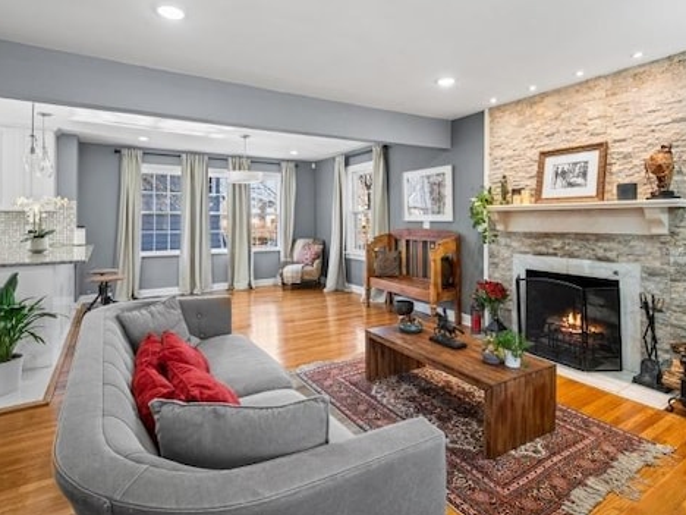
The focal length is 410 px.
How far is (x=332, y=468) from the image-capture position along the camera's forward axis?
1.05 m

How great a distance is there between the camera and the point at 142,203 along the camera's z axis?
6809mm

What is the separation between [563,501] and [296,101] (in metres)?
3.57

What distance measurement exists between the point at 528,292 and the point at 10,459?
4.16 meters

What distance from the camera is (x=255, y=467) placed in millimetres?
1035

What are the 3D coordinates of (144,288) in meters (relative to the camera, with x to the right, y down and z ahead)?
(-3.32, 0.49, 6.87)

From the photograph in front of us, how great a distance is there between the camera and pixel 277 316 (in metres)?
5.47

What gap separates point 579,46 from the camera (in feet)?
9.13

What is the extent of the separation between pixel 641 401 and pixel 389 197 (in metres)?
4.09

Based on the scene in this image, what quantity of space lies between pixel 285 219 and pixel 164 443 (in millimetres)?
6984

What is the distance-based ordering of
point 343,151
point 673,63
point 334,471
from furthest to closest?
point 343,151 > point 673,63 > point 334,471

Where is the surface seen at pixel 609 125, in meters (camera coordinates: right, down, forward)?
(2.31, -1.15, 3.42)

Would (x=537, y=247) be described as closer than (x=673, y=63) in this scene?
No

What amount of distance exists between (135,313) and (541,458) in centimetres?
249

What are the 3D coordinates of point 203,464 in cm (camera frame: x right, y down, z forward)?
(-38, 56, 114)

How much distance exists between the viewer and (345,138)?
4.28 m

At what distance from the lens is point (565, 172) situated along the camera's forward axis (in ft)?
12.2

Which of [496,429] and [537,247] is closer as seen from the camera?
[496,429]

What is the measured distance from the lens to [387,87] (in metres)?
3.65

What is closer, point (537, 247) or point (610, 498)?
point (610, 498)

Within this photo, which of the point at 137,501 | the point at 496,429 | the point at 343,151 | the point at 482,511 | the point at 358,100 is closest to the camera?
the point at 137,501

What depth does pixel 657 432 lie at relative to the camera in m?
2.52

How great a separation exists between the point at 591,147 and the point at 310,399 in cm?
354
